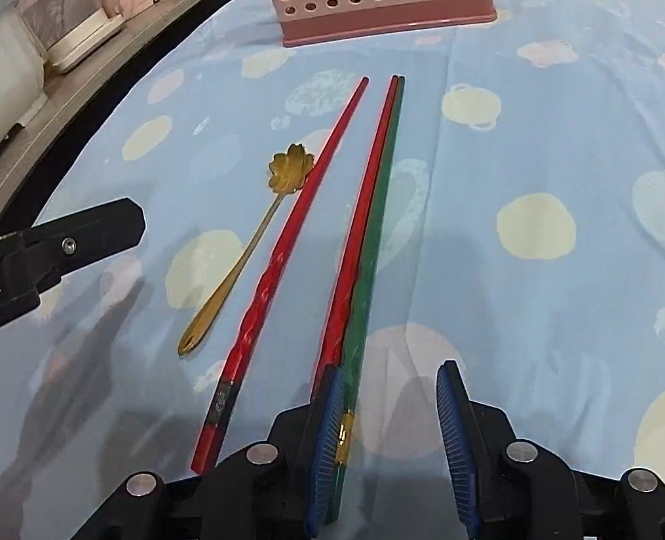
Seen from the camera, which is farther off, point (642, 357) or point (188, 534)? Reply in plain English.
My answer is point (642, 357).
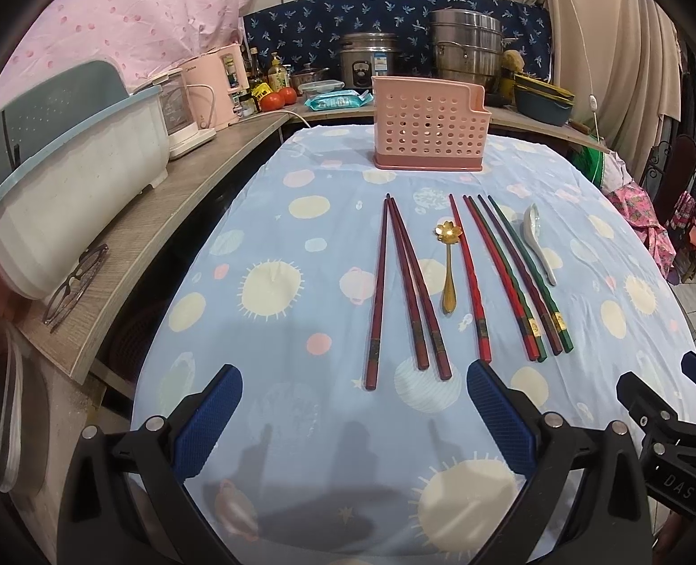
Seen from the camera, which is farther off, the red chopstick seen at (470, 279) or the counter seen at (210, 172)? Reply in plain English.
My answer is the counter.
